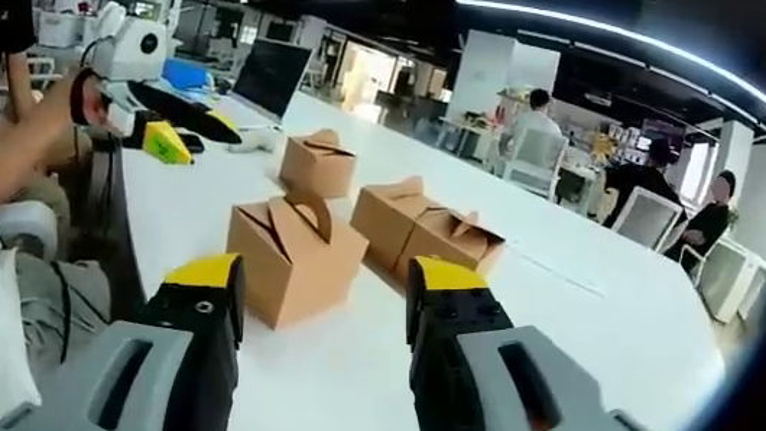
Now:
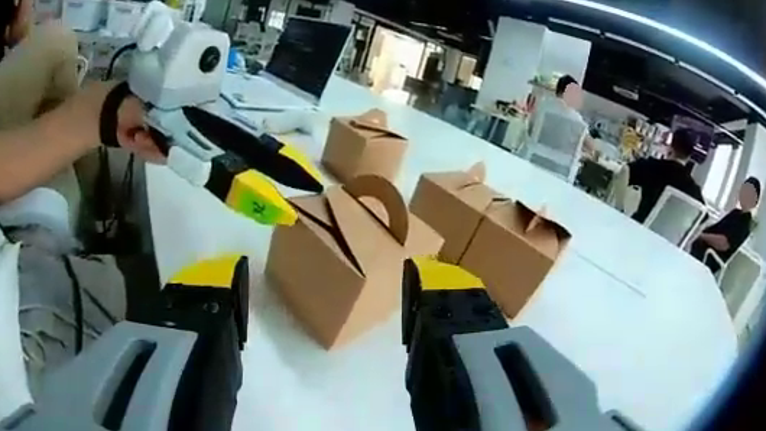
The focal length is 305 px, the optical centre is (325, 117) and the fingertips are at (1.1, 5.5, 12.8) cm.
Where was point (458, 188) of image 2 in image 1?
[394, 199]
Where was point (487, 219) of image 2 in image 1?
[418, 225]
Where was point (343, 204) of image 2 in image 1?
[281, 210]
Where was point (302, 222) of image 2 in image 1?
[249, 224]
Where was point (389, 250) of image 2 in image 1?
[316, 248]
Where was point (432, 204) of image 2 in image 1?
[370, 213]
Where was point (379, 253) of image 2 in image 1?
[307, 250]
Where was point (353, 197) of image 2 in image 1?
[291, 205]
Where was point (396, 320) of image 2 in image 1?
[338, 312]
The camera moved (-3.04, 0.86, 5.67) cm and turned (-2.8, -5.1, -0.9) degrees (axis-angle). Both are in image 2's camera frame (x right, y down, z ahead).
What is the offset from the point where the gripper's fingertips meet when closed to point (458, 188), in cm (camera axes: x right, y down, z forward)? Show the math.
In image 1: (394, 199)
Lens distortion: too large to triangulate
Estimated depth ≈ 32.1 cm
Right of the camera ≈ 15.3 cm
Down from the camera ≈ 8.2 cm
From the fingertips = (right, down, depth) - fingertips = (15.3, 8.2, 32.1) - (1.1, 5.5, 12.8) = (14.2, 2.7, 19.3) cm
Between the fingers? no
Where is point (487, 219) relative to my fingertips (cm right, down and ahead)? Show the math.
In image 1: (418, 225)
Lens distortion: too large to triangulate
Estimated depth ≈ 26.8 cm
Right of the camera ≈ 16.6 cm
Down from the camera ≈ 10.4 cm
From the fingertips = (right, down, depth) - fingertips = (16.6, 10.4, 26.8) - (1.1, 5.5, 12.8) = (15.5, 4.9, 14.0) cm
Between the fingers? no
